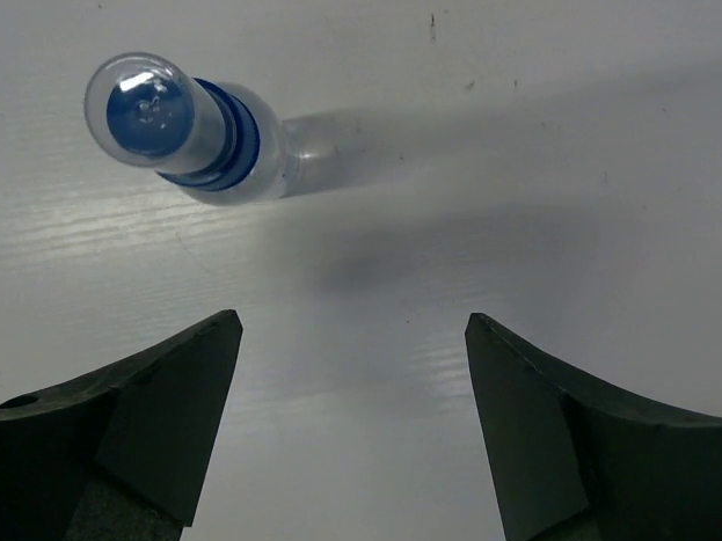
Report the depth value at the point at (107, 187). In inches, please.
From the lens, the point at (107, 187) is about 7.6 inches away.

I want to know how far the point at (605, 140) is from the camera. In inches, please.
The range from the camera to the point at (605, 140) is 7.9 inches.

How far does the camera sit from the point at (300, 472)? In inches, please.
The image puts the point at (300, 472) at a depth of 8.7 inches.

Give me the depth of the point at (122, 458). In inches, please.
The estimated depth of the point at (122, 458) from the camera is 3.2 inches.

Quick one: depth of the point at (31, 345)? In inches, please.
The estimated depth of the point at (31, 345) from the camera is 8.0 inches.

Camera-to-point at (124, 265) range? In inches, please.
The z-distance from the camera to the point at (124, 265) is 7.8 inches.

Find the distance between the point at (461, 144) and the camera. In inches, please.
The camera sees the point at (461, 144) at a depth of 7.8 inches.

